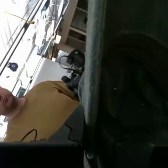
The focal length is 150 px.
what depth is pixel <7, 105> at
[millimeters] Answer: It's 718mm away.
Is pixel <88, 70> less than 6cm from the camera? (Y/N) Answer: N
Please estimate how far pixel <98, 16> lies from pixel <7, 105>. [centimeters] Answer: Roughly 76.5cm.
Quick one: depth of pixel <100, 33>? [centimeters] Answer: I'd say 7.7cm.
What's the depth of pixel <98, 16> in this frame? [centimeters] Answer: Roughly 7.5cm.
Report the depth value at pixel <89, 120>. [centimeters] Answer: It's roughly 8.4cm from the lens.
